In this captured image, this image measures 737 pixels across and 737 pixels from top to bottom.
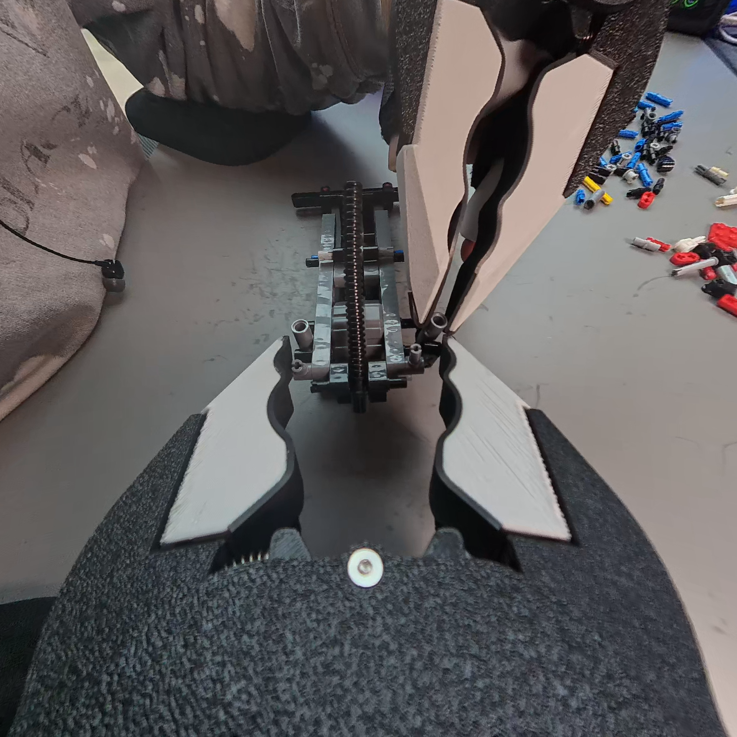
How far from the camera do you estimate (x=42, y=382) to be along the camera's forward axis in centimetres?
18.8

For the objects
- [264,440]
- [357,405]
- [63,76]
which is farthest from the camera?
[63,76]

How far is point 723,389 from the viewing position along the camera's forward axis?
0.569 feet

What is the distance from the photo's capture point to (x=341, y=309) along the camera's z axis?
0.15m

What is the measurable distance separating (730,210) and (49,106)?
0.47 meters

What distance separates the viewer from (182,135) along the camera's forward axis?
28.6 cm

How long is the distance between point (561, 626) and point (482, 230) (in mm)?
126

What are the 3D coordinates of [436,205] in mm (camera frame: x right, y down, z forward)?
(25, -59, 112)

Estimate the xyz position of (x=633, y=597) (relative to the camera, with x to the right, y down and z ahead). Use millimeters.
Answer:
(44, 38, 52)

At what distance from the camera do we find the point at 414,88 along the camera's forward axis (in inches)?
3.99

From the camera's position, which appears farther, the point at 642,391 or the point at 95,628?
the point at 642,391

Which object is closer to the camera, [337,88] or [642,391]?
[642,391]

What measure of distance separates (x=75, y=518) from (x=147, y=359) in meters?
0.09

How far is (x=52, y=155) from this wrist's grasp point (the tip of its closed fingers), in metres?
0.24

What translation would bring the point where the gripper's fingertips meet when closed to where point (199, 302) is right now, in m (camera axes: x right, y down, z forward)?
(-0.119, -0.032, 0.064)

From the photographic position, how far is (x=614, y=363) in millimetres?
183

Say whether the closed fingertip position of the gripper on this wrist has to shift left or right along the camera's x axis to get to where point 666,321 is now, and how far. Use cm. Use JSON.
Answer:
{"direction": "right", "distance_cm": 18.7}

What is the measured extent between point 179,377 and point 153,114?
11.15 inches

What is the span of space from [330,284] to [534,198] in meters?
0.09

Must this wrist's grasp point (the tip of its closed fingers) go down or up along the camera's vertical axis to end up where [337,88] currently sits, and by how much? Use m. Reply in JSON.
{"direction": "up", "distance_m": 0.204}

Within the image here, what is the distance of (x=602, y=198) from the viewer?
0.24 meters

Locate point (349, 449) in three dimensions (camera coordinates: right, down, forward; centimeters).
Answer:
(-1.0, 4.4, 16.8)

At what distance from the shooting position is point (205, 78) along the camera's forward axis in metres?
0.26

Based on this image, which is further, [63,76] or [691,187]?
[691,187]

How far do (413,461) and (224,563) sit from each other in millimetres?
117

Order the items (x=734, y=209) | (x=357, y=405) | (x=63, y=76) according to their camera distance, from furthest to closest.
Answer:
(x=734, y=209) > (x=63, y=76) > (x=357, y=405)

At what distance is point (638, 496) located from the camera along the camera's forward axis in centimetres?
15.2
